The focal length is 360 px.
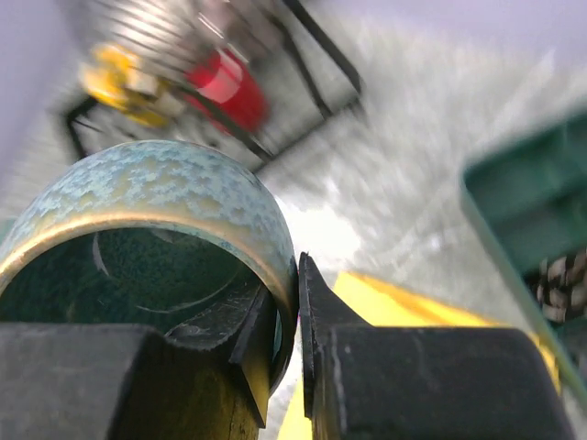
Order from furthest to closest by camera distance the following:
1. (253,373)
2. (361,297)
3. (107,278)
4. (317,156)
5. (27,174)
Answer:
(27,174) > (317,156) > (361,297) > (107,278) > (253,373)

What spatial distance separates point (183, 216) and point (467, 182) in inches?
14.19

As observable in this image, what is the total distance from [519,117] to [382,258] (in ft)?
0.808

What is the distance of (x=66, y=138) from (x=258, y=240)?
596mm

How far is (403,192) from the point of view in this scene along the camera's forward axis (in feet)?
1.544

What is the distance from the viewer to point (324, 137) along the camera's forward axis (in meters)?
0.517

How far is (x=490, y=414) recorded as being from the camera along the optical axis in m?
0.029

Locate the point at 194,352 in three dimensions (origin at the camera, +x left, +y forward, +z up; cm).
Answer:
(1.3, 4.4, -1.7)

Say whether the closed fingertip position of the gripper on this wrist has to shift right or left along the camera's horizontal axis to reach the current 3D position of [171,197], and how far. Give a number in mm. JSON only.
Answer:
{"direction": "left", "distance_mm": 30}

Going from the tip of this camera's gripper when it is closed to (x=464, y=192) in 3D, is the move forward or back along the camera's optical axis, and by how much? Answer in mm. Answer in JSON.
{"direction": "forward", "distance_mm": 224}

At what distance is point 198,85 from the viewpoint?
1.427 feet

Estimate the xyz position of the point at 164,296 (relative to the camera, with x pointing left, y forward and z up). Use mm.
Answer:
(63, 167, -37)

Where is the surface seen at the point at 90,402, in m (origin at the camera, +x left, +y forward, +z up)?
(0.018, 0.030, -0.016)

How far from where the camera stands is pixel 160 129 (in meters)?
0.582

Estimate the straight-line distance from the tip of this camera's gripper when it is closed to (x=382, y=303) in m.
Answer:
0.285

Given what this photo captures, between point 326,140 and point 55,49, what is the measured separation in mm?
591

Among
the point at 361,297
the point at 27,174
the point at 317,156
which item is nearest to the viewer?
the point at 361,297

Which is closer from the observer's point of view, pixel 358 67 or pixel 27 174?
pixel 358 67

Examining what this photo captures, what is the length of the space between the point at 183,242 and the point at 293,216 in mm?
343

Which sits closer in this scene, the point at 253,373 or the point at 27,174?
the point at 253,373

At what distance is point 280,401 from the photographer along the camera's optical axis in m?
0.460

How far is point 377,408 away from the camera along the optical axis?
0.096ft

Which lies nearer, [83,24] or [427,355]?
[427,355]

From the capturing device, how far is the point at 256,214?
11.5cm

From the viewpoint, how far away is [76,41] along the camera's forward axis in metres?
0.727

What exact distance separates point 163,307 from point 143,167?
8.5cm

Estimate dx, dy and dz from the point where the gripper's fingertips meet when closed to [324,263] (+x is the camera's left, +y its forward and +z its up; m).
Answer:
(-0.037, 0.331, -0.042)
